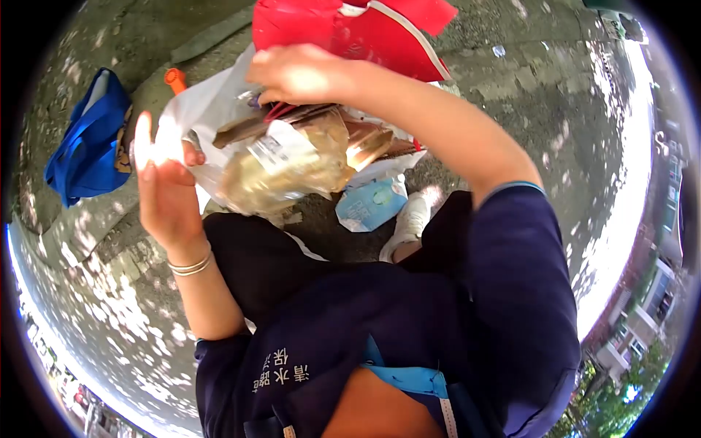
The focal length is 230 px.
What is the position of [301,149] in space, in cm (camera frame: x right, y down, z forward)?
(-3.8, -5.0, 15.4)

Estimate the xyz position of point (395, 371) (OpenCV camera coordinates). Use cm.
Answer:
(3.4, 12.3, 15.0)

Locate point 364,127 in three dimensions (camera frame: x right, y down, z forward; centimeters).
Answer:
(1.5, -12.2, 28.4)

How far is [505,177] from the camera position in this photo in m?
0.19

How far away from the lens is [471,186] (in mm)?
200

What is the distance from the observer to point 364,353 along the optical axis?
196 mm

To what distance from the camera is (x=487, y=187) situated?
0.20 metres

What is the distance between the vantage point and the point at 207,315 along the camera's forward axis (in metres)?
0.24

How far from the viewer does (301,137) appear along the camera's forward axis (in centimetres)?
16.1

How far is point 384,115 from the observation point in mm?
214

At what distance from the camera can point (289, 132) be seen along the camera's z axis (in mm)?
165

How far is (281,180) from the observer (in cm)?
14.9
